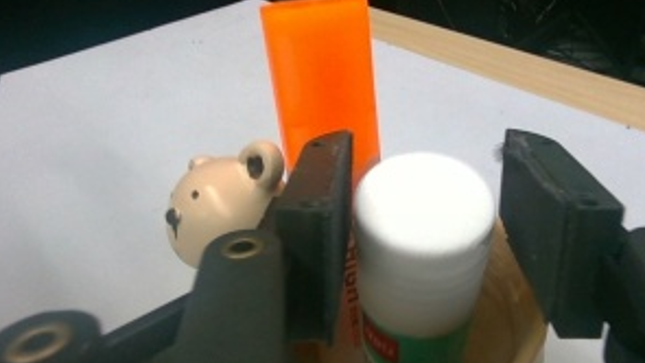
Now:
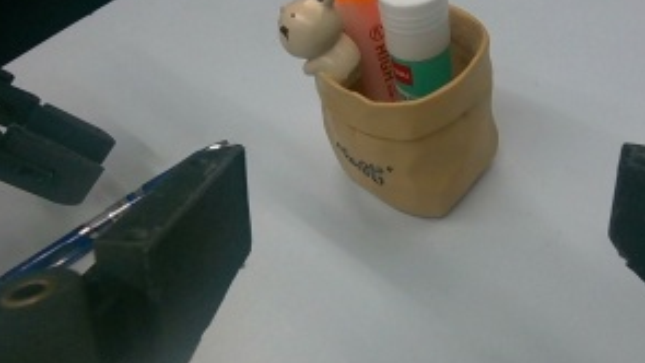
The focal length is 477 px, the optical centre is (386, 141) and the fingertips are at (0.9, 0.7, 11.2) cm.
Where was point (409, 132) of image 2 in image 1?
out of view
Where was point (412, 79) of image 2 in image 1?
[397, 358]
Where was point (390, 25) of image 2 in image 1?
[379, 277]
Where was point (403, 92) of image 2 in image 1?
out of view
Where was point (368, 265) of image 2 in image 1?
out of view
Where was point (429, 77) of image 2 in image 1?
out of view
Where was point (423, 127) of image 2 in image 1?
out of view
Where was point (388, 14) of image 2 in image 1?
[378, 258]
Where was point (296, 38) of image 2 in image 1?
[192, 236]
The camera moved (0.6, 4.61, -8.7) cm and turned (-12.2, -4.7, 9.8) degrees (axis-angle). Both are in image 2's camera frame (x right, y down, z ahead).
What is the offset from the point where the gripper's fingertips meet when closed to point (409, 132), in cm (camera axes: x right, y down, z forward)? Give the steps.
In image 1: out of view, so can't triangulate
Depth ≈ 18.1 cm
Right of the camera = (x - centre x) · depth / focal length = (409 - 386) · 18.1 / 477 = 0.9 cm
Down from the camera = (y - centre y) · depth / focal length = (132 - 141) · 18.1 / 477 = -0.3 cm
From the fingertips = (right, down, depth) - fingertips = (0.9, -0.3, 18.1) - (0.9, 0.7, 11.2) = (0.0, -1.0, 6.9) cm
Is that point where the fingertips would close? no
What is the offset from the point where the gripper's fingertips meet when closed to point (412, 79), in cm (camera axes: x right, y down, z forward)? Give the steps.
In image 1: (397, 358)
Lens distortion: small
Corrected for the turn = (397, 358) rotated by (12.2, 4.7, -9.8) degrees = (460, 238)
Parallax in y = 238 - 79 = 159 px
Pixels from centre = 238 - 141 = 97 px
Depth = (focal length · move down - pixels from centre · move ahead) / parallax = (477 · 4.61 - 97 · (-8.7)) / 159 = (2198.97 - (-843.9)) / 159 = 3042.87 / 159 = 19.1 cm
Right of the camera = (x - centre x) · depth / focal length = (412 - 386) · 19.1 / 477 = 1.0 cm
Down from the camera = (y - centre y) · depth / focal length = (79 - 141) · 19.1 / 477 = -2.5 cm
From the fingertips = (right, down, depth) - fingertips = (1.0, -2.5, 19.1) - (0.9, 0.7, 11.2) = (0.1, -3.2, 7.9) cm
Is that point where the fingertips would close? no
